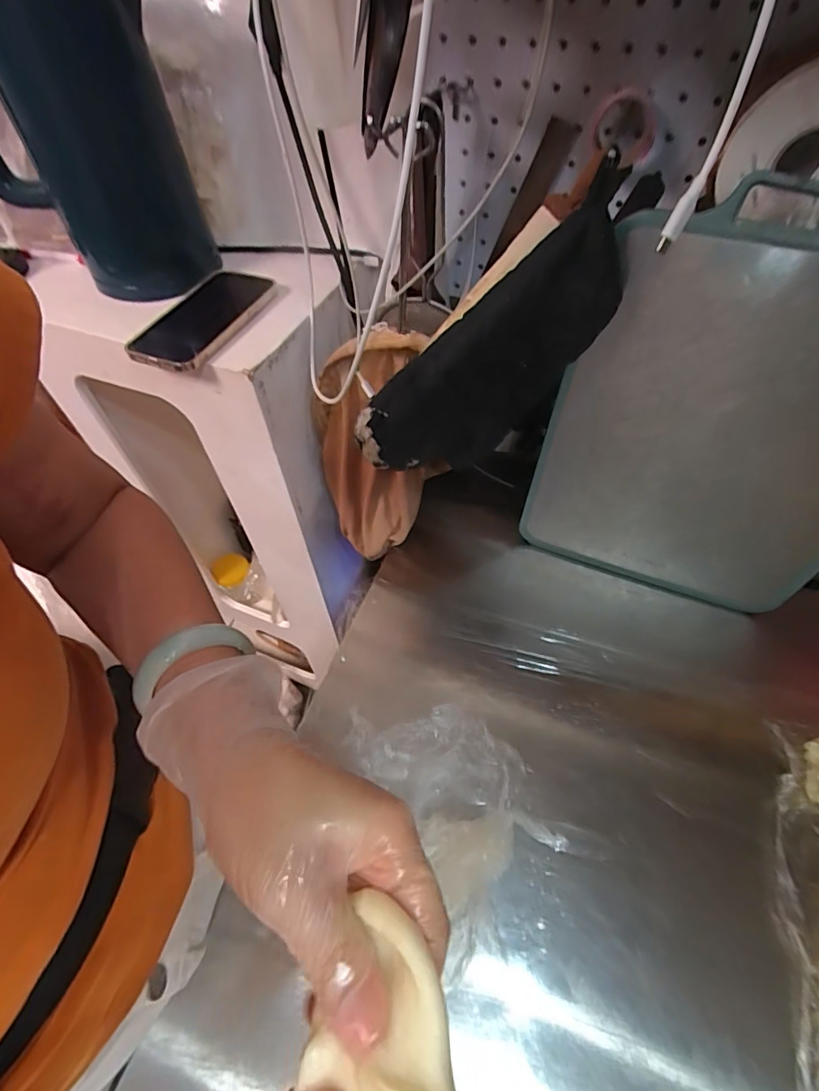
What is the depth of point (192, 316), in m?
0.489
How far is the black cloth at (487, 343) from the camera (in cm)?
38.4
